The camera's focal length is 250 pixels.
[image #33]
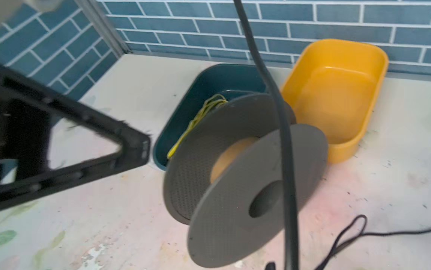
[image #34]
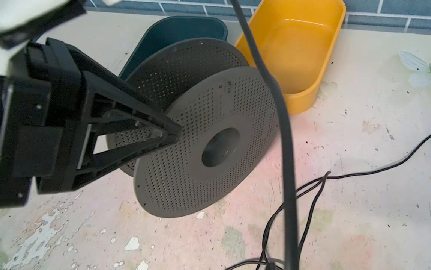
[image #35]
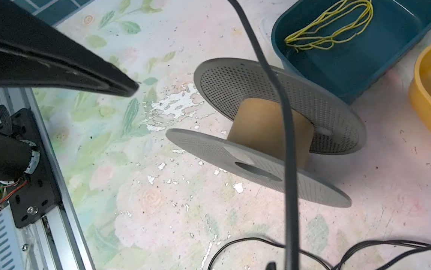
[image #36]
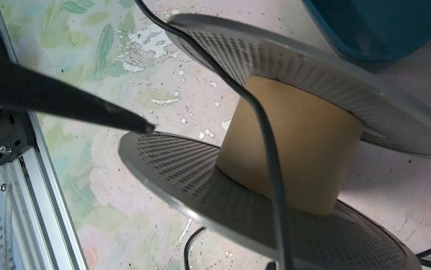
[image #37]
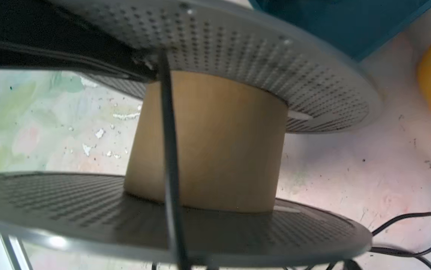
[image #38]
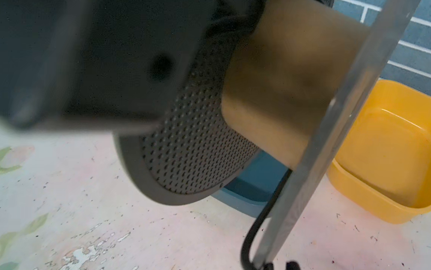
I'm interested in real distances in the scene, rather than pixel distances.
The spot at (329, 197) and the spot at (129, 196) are 11.9 inches apart.
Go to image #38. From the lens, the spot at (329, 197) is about 14.4 inches away.
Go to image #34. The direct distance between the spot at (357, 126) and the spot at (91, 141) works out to 14.0 inches.
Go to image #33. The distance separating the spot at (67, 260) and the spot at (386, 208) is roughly 20.1 inches.
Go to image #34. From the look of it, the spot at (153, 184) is 10.7 inches from the camera.
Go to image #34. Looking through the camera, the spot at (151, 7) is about 28.5 inches away.
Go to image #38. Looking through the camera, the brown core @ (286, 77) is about 4.4 inches away.
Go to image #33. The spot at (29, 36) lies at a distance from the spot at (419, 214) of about 34.7 inches.
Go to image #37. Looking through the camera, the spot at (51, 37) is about 3.9 inches away.
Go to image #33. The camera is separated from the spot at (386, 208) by 12.8 inches.
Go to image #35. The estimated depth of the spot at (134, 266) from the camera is 15.8 inches.
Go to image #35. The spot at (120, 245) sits 16.5 inches from the camera.
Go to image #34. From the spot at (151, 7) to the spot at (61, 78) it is 25.3 inches.
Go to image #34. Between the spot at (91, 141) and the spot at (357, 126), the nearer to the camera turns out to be the spot at (91, 141).
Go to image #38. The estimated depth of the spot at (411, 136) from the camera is 16.0 inches.
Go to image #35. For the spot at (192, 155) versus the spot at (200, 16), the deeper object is the spot at (200, 16).
